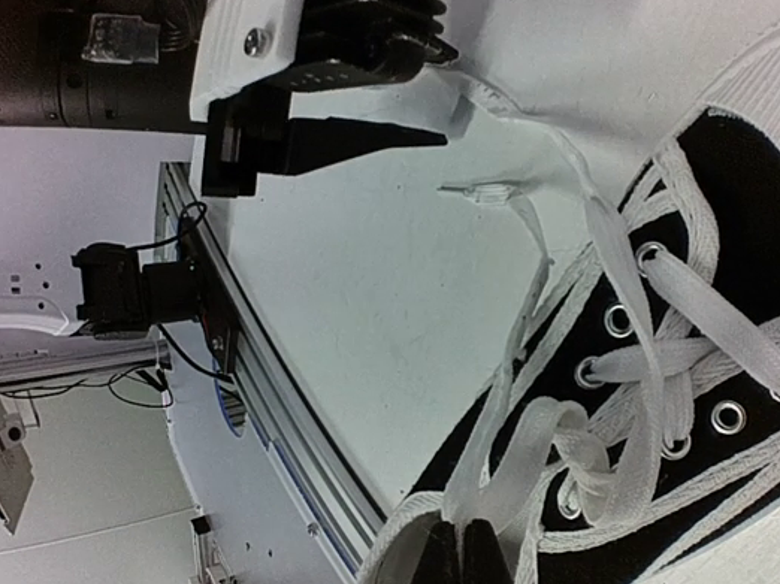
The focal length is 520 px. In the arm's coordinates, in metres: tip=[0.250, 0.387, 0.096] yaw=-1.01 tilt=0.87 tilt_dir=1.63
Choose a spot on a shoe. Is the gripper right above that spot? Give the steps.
Shoe: at (732, 333)
Where the gripper would land: (567, 483)
Offset right in the image ~ 0.032 m
Offset up in the image ~ 0.039 m
Image right, in the arm's axes = (cos(yaw), sin(yaw)) = (cos(-1.01), sin(-1.01)) = (0.532, -0.847)
Image up, in the arm's axes = (-sin(yaw), cos(yaw)) = (0.847, 0.532)
Move = offset right * image right + offset up * image up = 0.032 * (0.532, -0.847) + 0.039 * (0.847, 0.532) = (0.050, -0.006) m
Goal = tip + move = (0.250, 0.387) + (0.050, -0.006) = (0.300, 0.381) m
Distance to move = sqrt(0.050**2 + (-0.006)**2) = 0.050 m
Lined up (within 0.02 m)? 0.050 >= 0.02, so no
